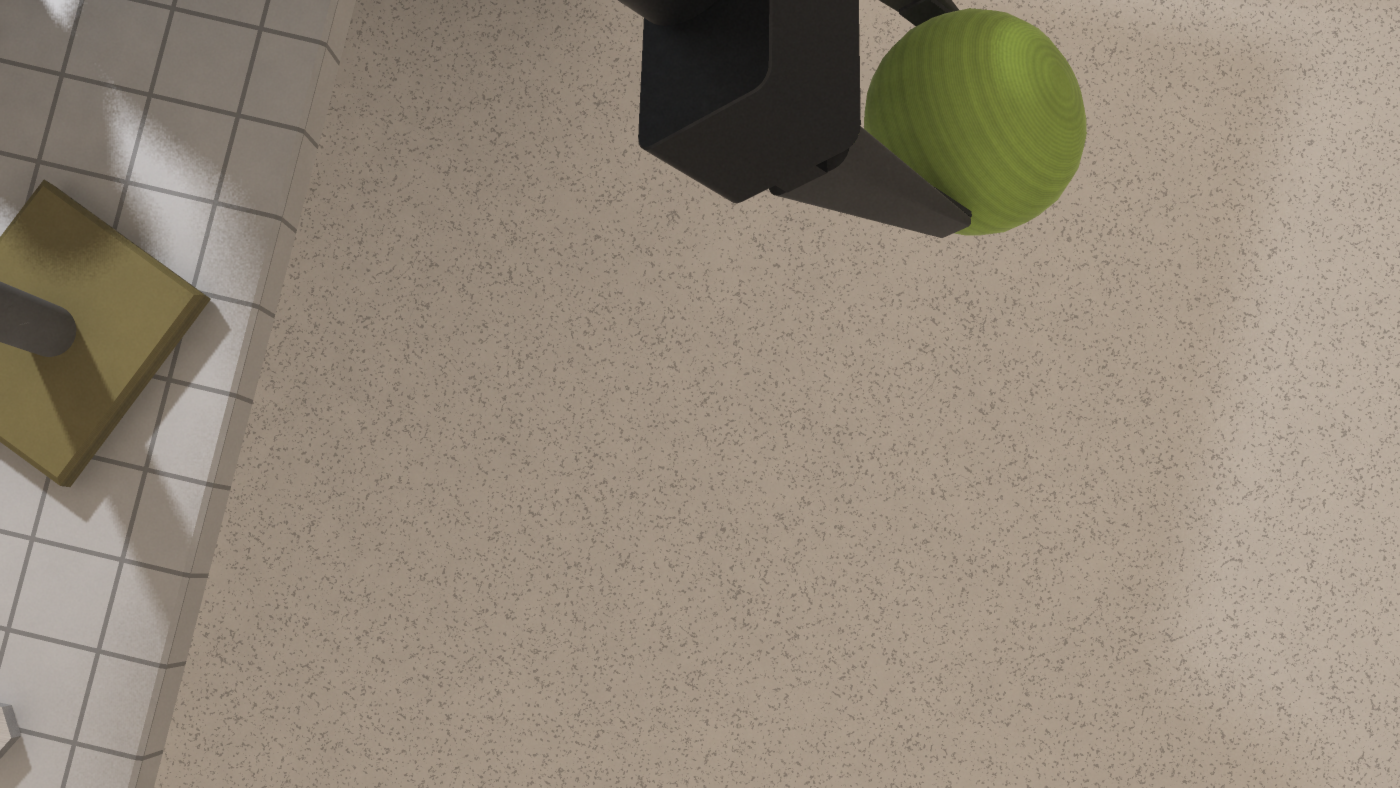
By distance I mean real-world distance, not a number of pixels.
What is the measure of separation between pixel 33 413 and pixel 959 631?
0.866 m

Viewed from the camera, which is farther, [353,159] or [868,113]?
[353,159]

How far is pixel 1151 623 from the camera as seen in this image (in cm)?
141.1

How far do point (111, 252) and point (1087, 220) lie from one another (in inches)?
35.84

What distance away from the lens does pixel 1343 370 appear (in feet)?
4.686

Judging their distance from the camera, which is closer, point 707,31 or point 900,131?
point 707,31

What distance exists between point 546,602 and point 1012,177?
0.894 meters

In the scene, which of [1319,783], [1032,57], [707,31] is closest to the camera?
[707,31]

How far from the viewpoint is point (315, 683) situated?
1406 millimetres

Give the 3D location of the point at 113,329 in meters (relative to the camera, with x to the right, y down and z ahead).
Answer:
(-0.202, -0.022, 0.672)

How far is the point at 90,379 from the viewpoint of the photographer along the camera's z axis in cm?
67.1

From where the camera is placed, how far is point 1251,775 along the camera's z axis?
4.598ft

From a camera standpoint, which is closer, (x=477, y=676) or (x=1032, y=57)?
(x=1032, y=57)

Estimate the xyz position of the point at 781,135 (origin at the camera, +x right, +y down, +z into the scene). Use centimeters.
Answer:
(2.1, -6.7, 50.6)

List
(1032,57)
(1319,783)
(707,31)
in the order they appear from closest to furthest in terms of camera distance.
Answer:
1. (707,31)
2. (1032,57)
3. (1319,783)

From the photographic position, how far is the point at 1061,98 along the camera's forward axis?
1.877 ft

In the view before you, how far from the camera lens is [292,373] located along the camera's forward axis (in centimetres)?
142.7

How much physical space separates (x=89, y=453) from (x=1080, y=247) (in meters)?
0.915

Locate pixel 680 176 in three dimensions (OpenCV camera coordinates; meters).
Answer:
(-0.014, -0.161, 1.441)

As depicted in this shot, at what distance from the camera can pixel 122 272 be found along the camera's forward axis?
67.4 centimetres

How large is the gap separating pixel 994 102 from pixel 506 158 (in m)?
0.914

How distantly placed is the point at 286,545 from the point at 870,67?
21.84 inches

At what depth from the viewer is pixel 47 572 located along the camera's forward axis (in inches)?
26.75
